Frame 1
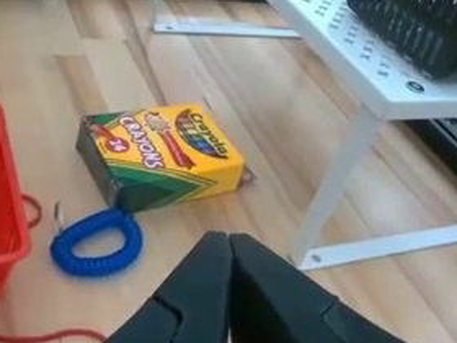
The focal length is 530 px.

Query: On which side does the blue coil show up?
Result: Left
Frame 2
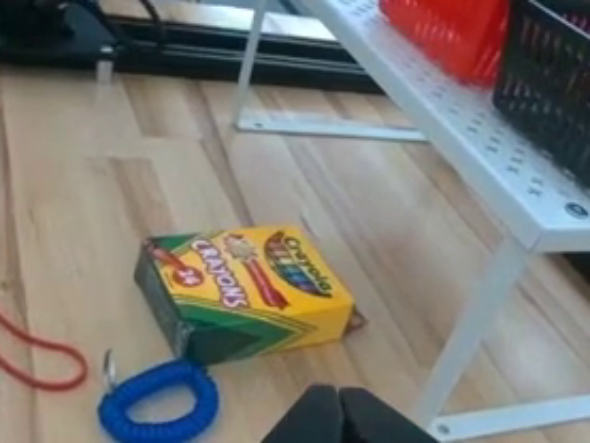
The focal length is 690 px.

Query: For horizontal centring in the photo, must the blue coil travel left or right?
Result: Right
